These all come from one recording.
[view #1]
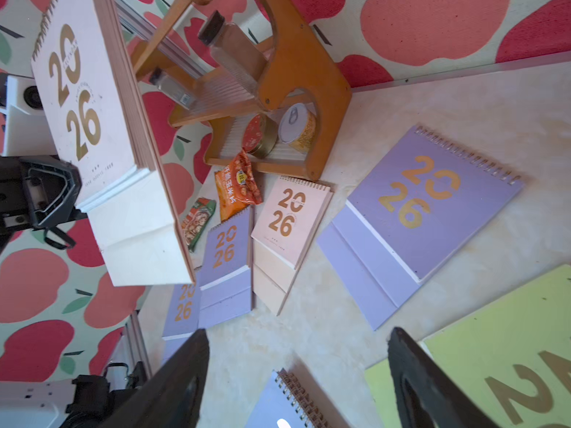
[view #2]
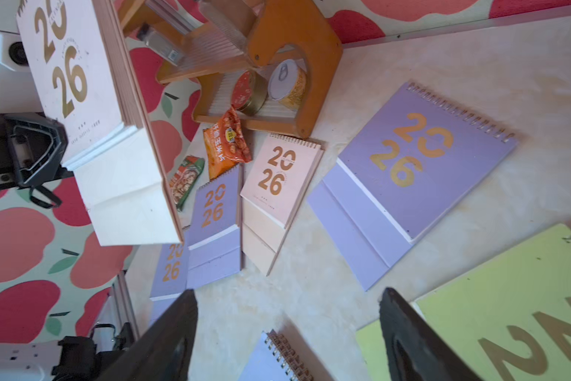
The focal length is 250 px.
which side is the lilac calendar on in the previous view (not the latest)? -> Right.
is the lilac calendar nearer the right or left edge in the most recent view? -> Right.
